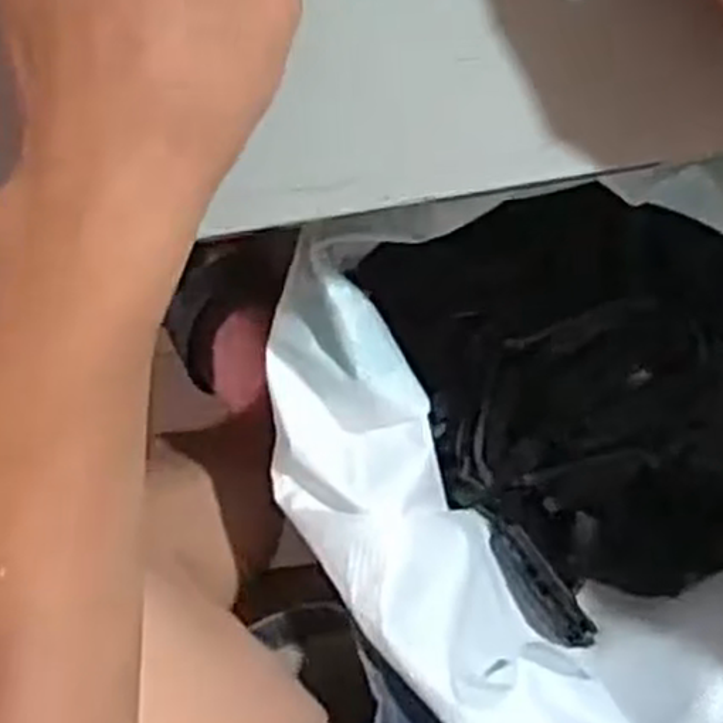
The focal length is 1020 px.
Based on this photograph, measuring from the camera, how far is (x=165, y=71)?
0.890 ft

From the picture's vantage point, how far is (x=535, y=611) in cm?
52.1

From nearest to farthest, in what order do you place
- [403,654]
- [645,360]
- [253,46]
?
[253,46], [403,654], [645,360]

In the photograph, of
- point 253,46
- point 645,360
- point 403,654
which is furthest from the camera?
point 645,360

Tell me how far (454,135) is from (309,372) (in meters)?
0.154

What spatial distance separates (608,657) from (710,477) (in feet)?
0.333

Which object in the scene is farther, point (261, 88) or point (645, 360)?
point (645, 360)

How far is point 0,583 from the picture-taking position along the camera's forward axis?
30.2cm

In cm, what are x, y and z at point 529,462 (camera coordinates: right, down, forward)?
(8.4, 5.0, 51.2)

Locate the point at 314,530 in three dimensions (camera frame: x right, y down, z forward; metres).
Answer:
(-0.020, 0.072, 0.456)

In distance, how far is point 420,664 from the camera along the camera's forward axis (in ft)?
1.461

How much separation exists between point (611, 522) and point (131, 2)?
361 mm

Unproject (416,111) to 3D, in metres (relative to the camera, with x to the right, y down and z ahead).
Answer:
(0.018, -0.084, 0.335)

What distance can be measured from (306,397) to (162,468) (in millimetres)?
113

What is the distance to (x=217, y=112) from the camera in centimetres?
28.6

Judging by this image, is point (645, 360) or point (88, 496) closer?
point (88, 496)

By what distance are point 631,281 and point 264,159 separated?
0.735 ft

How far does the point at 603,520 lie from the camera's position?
1.702 ft

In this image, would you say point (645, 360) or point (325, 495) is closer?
point (325, 495)

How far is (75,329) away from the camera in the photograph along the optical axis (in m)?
0.288

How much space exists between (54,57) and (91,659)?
178mm

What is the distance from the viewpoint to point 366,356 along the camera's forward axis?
435 millimetres

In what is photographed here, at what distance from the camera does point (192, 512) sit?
21.02 inches
